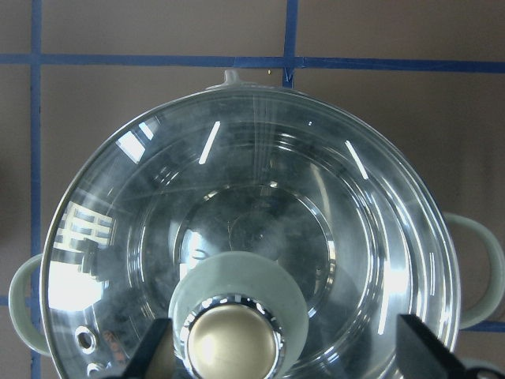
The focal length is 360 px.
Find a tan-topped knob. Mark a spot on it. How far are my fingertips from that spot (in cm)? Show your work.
Where the fingertips would meet: at (281, 324), depth ≈ 16.0 cm
Tan-topped knob: at (230, 342), depth ≈ 15.2 cm
Forward = object depth - fingertip depth = 15.2 - 16.0 = -0.8 cm
Right of the fingertips ≈ -2.2 cm
Down from the fingertips ≈ 0.5 cm
Total distance = √(forward² + right² + down²) = √((-0.8)² + (-2.2)² + 0.5²) = 2.4 cm
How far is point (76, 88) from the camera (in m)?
0.345
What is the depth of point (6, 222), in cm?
35.6
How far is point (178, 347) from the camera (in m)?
0.164
